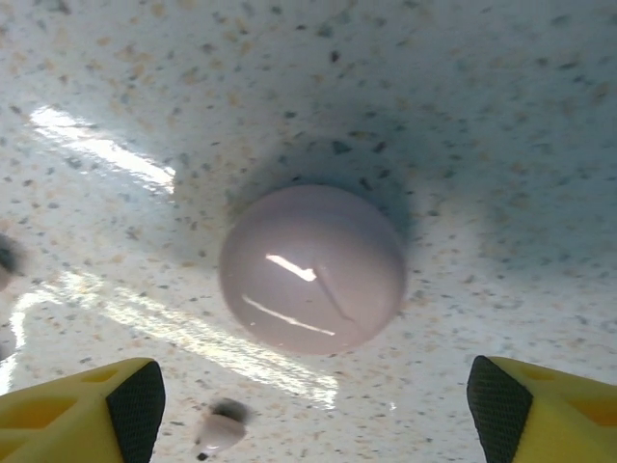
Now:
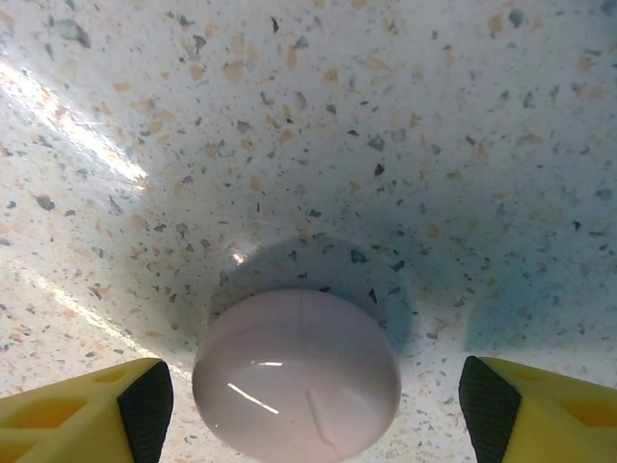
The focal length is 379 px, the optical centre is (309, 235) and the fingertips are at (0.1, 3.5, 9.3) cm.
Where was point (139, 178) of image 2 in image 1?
[139, 121]
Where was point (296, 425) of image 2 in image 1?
[313, 304]
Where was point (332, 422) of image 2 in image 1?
[347, 300]
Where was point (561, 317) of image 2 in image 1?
[558, 166]
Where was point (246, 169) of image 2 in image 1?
[221, 88]
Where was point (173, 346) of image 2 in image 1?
[206, 272]
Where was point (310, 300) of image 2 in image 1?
[303, 192]
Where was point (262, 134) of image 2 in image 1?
[225, 51]
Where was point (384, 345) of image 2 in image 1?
[384, 226]
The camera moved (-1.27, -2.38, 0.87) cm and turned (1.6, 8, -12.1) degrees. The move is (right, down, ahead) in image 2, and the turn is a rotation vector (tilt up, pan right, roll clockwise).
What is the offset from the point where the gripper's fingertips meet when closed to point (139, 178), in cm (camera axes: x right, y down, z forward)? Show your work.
Match in image 1: (139, 121)
Lens distortion: small
Without the rotation = (139, 121) rotated by (-1.6, -8, 12.1) degrees = (103, 84)
Disparity in y = 84 - 178 = -94 px
Pixels from centre = 84 - 235 = -151 px
Depth = (focal length · move down - pixels from centre · move ahead) / disparity = (379 · (-2.38) - (-151) · 0.87) / (-94) = (-902.02 - (-131.37)) / (-94) = -770.65 / (-94) = 8.2 cm
Right of the camera = (x - centre x) · depth / focal length = (139 - 309) · 8.2 / 379 = -3.7 cm
Down from the camera = (y - centre y) · depth / focal length = (178 - 235) · 8.2 / 379 = -1.2 cm
From the fingertips = (right, down, depth) - fingertips = (-3.7, -1.2, 8.2) - (0.1, 3.5, 9.3) = (-3.8, -4.7, -1.1) cm
If I closed now, would that point be between the fingertips? no
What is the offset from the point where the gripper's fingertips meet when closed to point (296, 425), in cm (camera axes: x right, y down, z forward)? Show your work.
Match in image 1: (313, 304)
Lens distortion: small
Without the rotation = (313, 304) rotated by (-1.6, -8, 12.1) degrees = (244, 309)
Disparity in y = 309 - 425 = -116 px
Pixels from centre = 309 - 235 = 74 px
Depth = (focal length · move down - pixels from centre · move ahead) / disparity = (379 · (-2.38) - 74 · 0.87) / (-116) = (-902.02 - 64.38) / (-116) = -966.4 / (-116) = 8.3 cm
Right of the camera = (x - centre x) · depth / focal length = (296 - 309) · 8.3 / 379 = -0.3 cm
Down from the camera = (y - centre y) · depth / focal length = (425 - 235) · 8.3 / 379 = 4.2 cm
From the fingertips = (right, down, depth) - fingertips = (-0.3, 4.2, 8.3) - (0.1, 3.5, 9.3) = (-0.4, 0.7, -1.0) cm
If I closed now, would that point be between the fingertips? yes
